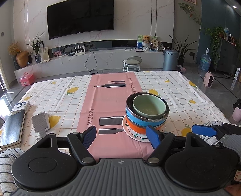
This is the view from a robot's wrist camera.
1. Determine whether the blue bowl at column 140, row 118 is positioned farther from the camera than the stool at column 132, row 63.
no
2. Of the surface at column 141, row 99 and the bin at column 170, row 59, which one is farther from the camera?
the bin at column 170, row 59
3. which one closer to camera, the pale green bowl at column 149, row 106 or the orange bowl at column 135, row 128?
the orange bowl
